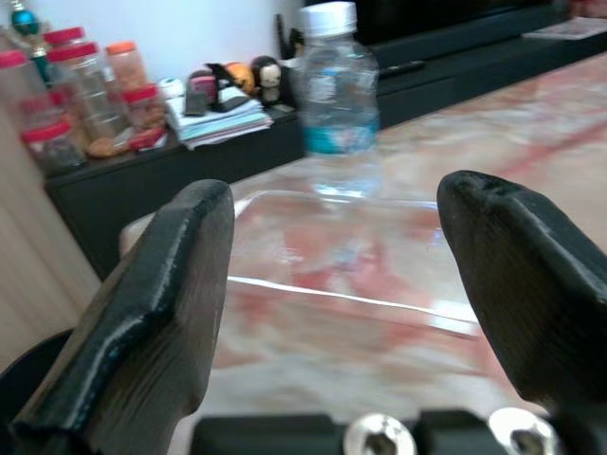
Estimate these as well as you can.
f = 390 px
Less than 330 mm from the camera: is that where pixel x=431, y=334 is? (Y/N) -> Y.
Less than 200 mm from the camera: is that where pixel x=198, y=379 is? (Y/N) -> Y.
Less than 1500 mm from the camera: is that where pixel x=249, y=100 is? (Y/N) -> Y.
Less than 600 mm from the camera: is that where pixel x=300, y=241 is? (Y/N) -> Y.
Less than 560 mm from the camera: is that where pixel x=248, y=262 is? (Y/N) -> Y.
